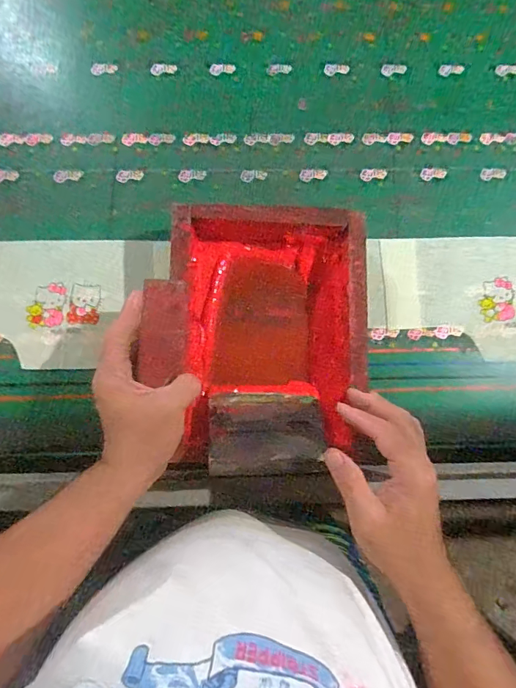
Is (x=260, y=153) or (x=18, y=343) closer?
(x=18, y=343)

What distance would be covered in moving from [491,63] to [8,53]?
2.124ft

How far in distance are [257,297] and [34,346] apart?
260mm

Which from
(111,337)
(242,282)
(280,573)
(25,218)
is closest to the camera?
(280,573)

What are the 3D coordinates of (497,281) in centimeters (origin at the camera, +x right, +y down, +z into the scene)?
(28.9, -7.6, 50.3)

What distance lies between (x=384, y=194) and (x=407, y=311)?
15.5cm

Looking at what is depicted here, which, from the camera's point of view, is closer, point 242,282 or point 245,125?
point 242,282

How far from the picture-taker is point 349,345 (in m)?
0.442

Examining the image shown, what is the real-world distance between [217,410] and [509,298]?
37.1cm

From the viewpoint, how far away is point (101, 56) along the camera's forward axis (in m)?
0.552

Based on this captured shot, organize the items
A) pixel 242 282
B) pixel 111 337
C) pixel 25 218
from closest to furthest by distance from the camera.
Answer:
1. pixel 111 337
2. pixel 242 282
3. pixel 25 218

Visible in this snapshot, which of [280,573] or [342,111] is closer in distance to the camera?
[280,573]

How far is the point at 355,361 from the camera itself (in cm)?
43.9

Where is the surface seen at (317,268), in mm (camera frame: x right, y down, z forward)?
(67, -85, 466)

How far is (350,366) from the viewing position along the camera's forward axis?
0.440 meters

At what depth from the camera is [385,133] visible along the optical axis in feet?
1.758

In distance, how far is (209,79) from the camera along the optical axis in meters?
0.551

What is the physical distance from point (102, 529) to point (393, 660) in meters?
0.258

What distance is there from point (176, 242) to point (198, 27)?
1.136 ft

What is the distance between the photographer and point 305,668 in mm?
267

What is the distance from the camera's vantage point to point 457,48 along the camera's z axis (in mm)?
563

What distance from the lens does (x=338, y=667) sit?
0.273 meters

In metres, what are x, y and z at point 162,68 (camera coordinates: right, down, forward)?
(-0.126, -0.363, 0.549)
